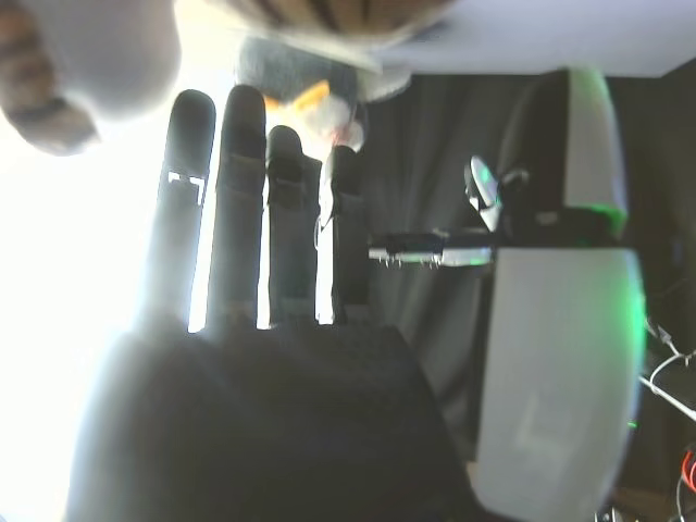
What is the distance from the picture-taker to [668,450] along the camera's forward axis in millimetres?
635

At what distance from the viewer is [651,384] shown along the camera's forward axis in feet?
2.092

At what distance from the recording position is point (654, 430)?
2.113 feet

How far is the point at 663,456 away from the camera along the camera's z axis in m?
0.638

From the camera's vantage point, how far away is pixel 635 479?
25.90 inches

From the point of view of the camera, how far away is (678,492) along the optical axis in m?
0.627

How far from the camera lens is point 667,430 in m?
0.636
